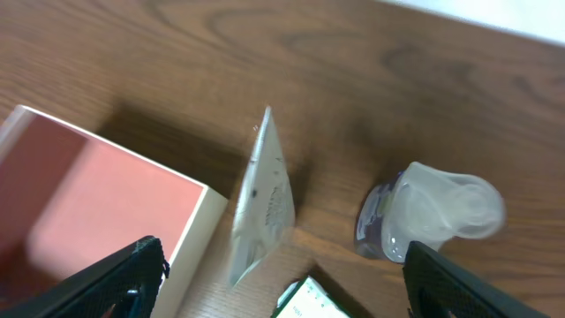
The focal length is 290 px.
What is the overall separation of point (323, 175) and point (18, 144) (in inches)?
11.79

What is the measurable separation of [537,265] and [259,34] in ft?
1.36

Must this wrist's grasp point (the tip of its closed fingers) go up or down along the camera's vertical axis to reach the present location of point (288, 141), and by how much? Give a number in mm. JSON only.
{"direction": "up", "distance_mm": 54}

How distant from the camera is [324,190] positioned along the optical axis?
324 millimetres

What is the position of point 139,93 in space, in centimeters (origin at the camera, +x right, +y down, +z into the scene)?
(-17.7, -8.2, 36.0)

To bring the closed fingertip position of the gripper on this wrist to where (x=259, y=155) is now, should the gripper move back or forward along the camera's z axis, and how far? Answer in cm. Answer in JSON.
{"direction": "forward", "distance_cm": 2.8}

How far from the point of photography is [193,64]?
0.37m

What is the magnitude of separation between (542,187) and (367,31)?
0.28 metres

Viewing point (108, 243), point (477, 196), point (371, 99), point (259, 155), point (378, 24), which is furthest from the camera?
point (378, 24)

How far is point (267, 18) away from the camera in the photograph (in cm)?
38.7

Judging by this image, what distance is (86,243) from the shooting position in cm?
31.2

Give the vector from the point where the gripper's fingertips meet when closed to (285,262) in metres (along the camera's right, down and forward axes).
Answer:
(0.006, 0.077, 0.209)

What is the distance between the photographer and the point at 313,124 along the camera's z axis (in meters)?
0.34

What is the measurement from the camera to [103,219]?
0.32m

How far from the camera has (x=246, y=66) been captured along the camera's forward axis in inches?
14.48

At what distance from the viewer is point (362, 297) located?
0.29 meters

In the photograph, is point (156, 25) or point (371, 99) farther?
point (156, 25)

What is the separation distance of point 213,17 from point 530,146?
0.43 m

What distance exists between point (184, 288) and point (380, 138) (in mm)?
271

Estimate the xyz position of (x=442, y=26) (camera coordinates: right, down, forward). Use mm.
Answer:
(218, -175, 379)

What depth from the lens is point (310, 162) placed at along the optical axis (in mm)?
333

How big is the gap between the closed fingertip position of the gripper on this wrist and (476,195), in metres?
0.13

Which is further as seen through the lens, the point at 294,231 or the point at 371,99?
the point at 371,99

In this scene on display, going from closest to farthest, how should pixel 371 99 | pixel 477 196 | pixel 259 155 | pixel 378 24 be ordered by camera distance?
pixel 259 155, pixel 477 196, pixel 371 99, pixel 378 24

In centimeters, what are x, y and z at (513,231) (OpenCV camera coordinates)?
(25.4, 8.1, 30.8)

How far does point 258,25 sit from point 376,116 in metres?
0.20

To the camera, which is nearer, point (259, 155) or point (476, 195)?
point (259, 155)
